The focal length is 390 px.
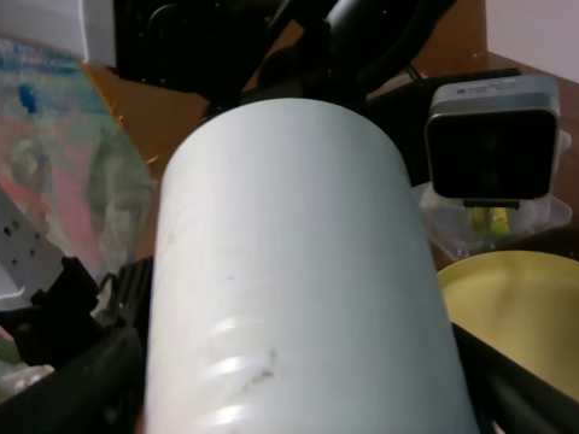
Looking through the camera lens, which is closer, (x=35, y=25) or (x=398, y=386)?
(x=398, y=386)

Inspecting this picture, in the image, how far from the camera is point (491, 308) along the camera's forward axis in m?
0.37

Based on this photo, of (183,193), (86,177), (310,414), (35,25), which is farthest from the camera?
(86,177)

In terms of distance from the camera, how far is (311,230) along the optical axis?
0.08 m

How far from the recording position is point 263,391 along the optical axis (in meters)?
0.06

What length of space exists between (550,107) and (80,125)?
2.925 feet

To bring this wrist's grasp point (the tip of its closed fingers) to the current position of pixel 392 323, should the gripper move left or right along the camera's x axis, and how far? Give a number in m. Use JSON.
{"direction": "right", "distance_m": 0.021}

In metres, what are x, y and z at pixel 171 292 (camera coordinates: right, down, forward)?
(-0.024, 0.015, 0.080)

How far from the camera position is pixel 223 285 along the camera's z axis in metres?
0.07

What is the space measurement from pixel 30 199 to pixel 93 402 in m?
0.95

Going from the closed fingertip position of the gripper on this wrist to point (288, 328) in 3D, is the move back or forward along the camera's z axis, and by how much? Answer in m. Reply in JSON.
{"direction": "back", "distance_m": 0.029}

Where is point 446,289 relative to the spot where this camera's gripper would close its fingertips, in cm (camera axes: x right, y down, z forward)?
(16.2, 4.0, 30.6)

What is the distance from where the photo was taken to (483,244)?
0.43 meters

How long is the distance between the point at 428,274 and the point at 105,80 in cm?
86.0

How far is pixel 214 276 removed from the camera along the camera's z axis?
74 mm

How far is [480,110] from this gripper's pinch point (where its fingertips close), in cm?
11.3

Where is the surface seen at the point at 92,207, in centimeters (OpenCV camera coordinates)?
(-45.7, -2.1, 89.2)

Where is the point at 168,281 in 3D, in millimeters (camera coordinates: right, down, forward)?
(-26, 14, 82)

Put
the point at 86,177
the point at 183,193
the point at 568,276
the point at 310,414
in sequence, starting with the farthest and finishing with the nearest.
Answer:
the point at 86,177 → the point at 568,276 → the point at 183,193 → the point at 310,414

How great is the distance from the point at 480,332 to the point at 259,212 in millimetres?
344

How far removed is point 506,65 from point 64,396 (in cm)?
89.7

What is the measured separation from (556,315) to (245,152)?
1.218 ft

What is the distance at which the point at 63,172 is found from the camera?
0.85 meters

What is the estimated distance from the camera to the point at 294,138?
9.1cm

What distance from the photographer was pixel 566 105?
60.5 centimetres

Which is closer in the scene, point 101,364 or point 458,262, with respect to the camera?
point 101,364

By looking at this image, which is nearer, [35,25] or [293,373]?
[293,373]
